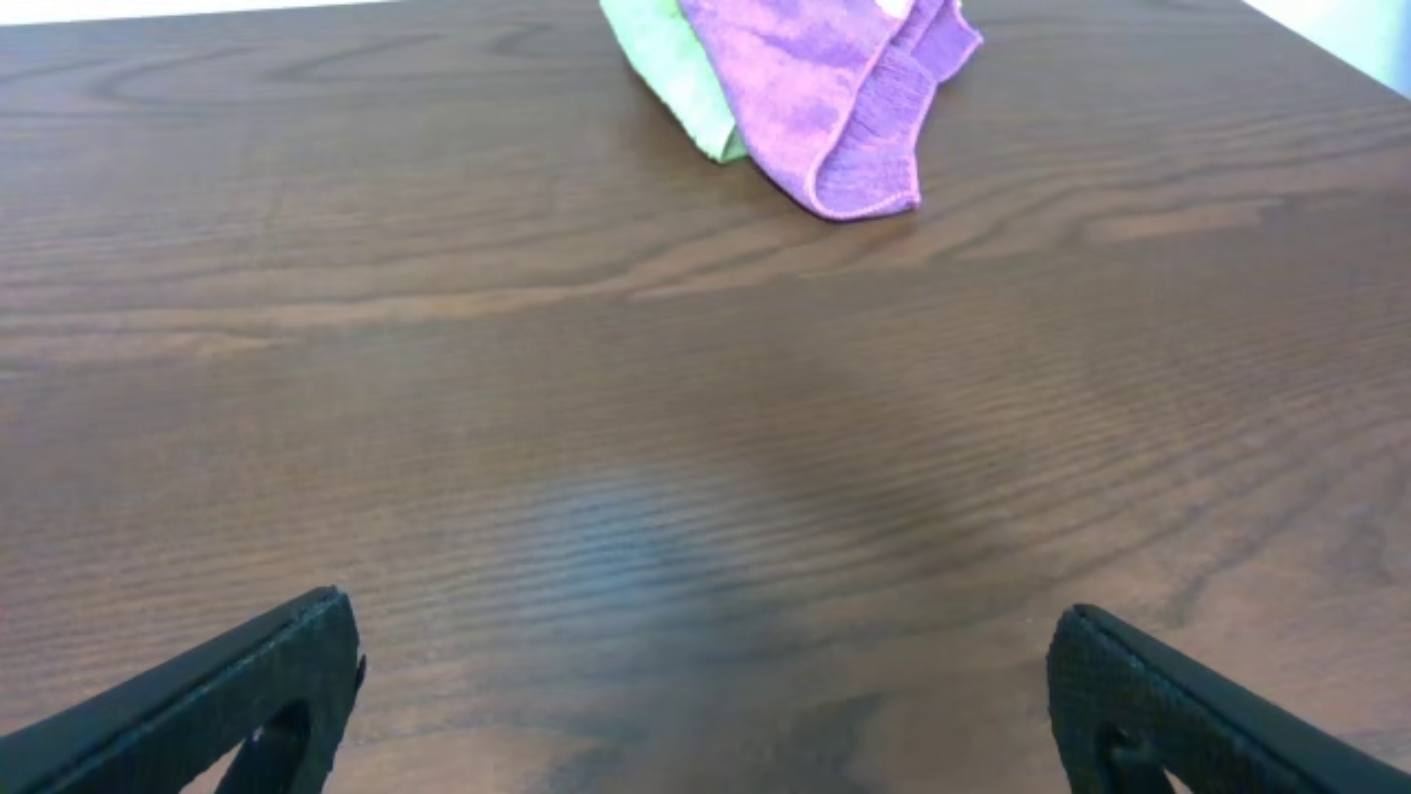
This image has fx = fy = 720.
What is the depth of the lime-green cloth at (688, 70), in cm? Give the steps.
Physical span ≈ 3.2 cm
Endpoints: (654, 87), (709, 60)
Apparent span = √((709 - 654)² + (87 - 60)²) = 61 px
Depth = focal length · physical span / apparent span = 720 · 3.2 / 61 = 37.8 cm
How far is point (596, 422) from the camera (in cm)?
27.2
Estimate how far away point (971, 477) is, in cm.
25.9
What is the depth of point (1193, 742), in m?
0.069
